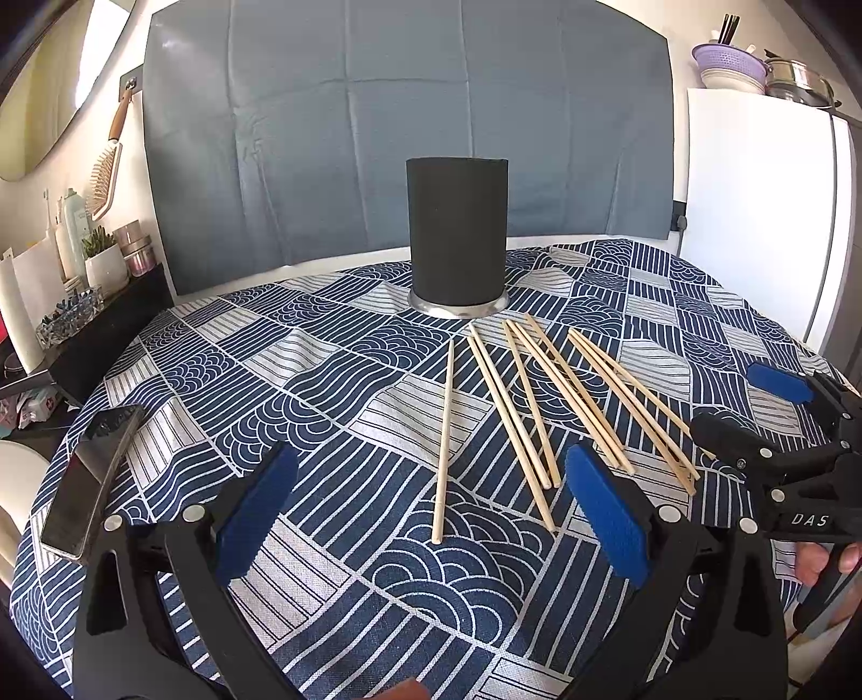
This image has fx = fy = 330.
(1) Could you tell me the width of the tall black cylindrical holder?
A) 17.5 centimeters B) 10.0 centimeters
Solution: B
(2) What is the true 3D distance from the tall black cylindrical holder at (459, 197) to the chopstick at (450, 363)?
A) 15.5 centimeters B) 3.9 centimeters C) 9.8 centimeters D) 6.1 centimeters
Solution: A
